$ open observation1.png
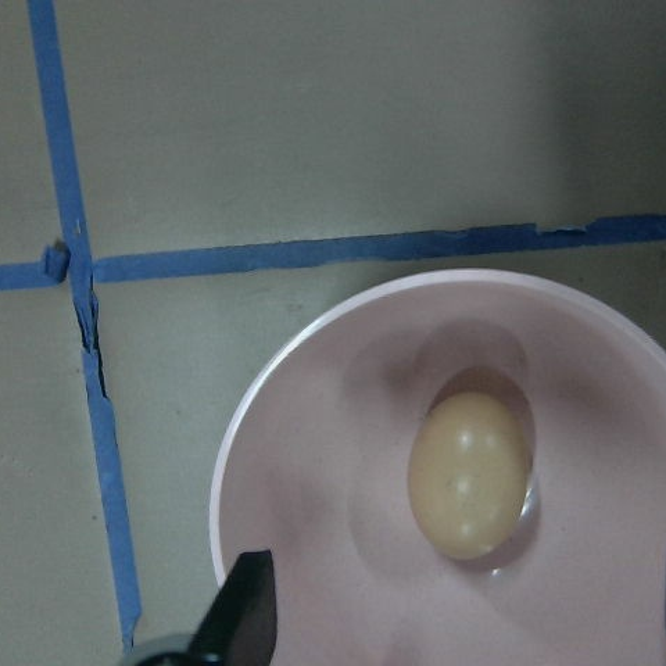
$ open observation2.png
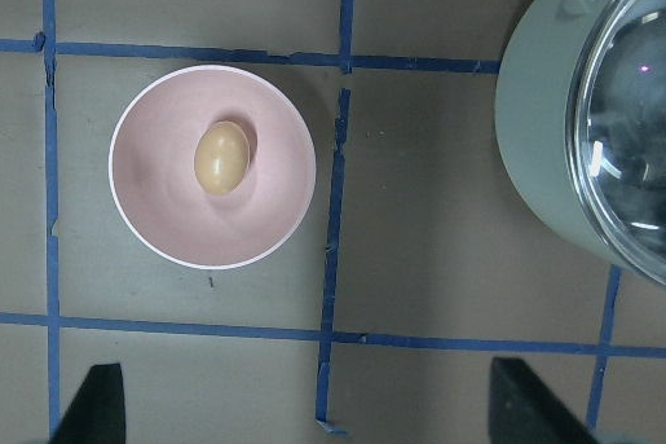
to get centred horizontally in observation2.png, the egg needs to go right.
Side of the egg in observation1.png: right.
